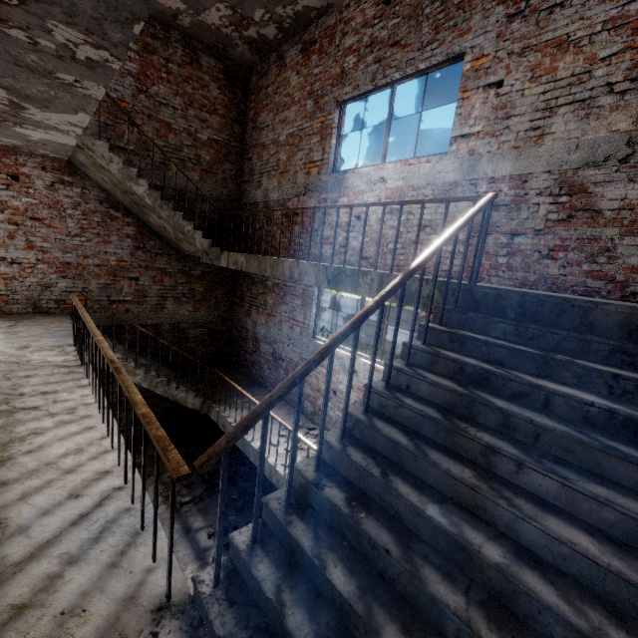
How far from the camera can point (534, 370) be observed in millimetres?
2051

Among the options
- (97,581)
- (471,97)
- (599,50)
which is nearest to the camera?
(97,581)

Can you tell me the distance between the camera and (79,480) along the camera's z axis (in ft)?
7.94

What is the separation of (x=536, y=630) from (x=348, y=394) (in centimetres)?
125

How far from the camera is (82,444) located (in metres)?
2.84

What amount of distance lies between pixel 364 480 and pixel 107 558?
1.57 m

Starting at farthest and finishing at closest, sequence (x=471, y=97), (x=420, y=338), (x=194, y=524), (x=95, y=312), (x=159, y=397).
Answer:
(x=159, y=397)
(x=95, y=312)
(x=194, y=524)
(x=471, y=97)
(x=420, y=338)

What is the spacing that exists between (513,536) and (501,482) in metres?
0.23

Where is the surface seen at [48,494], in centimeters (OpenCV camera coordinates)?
(-192, 125, 226)

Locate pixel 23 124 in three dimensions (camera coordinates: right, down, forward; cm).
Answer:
(-408, -269, 441)

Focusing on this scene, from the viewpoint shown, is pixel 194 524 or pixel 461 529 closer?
pixel 461 529

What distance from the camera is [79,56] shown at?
2.53m

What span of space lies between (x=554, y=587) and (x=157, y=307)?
897 centimetres

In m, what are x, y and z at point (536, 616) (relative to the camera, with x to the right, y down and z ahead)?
(0.83, 1.13, 1.21)

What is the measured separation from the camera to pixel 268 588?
152 cm

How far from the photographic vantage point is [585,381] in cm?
186

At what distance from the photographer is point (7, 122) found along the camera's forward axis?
441cm

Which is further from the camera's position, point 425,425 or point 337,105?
point 337,105

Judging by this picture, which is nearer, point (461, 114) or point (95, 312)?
point (461, 114)

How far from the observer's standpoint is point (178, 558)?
555 cm

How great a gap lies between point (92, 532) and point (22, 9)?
3382 millimetres

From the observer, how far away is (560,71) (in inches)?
144

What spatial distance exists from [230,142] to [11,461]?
863 cm
